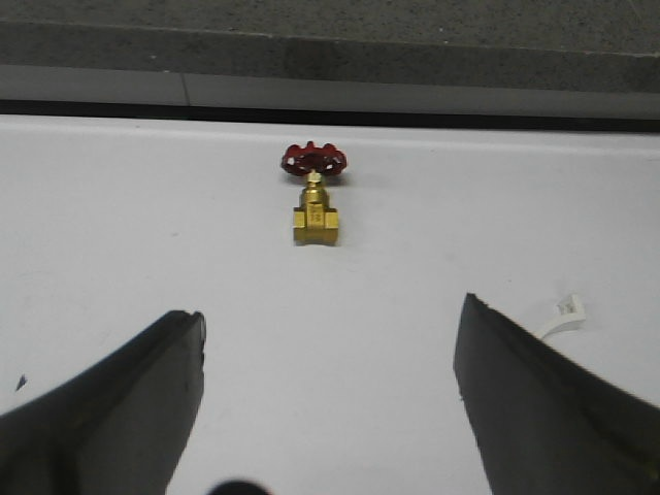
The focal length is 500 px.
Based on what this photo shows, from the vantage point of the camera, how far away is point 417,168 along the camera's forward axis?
0.438 m

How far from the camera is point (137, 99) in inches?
17.30

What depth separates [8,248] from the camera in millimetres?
369

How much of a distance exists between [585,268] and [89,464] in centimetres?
39.9

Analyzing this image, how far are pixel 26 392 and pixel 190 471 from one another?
11.6cm

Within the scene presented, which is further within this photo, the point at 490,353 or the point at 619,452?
the point at 490,353

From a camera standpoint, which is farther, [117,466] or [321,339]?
[321,339]

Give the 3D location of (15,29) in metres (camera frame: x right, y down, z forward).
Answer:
(-0.222, -0.138, 0.359)

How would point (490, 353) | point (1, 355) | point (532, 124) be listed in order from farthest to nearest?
point (532, 124) > point (1, 355) > point (490, 353)

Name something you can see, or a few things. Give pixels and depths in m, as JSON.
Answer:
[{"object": "red handwheel", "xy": [314, 159], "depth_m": 0.396}]

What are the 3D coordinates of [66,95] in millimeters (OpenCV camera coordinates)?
(-225, -110, 433)

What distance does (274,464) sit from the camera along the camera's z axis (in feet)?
1.004

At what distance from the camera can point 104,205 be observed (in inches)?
15.54

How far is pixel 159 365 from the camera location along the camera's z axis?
0.304ft

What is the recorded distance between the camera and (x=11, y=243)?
371 mm

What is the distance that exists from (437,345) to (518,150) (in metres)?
0.207

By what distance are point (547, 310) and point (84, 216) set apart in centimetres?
35.4

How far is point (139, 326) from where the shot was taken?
1.135 ft
